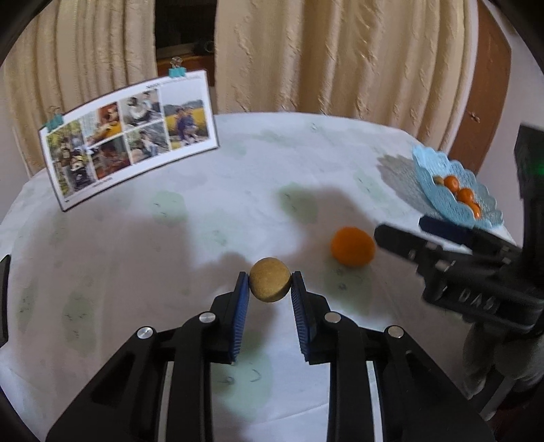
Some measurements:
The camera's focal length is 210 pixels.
distant one of the small tan round fruit, the orange:
The orange
range to the round table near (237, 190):
254 mm
the photo calendar depth value:
239 mm
the orange near (353, 246)–the round table distance:
152 mm
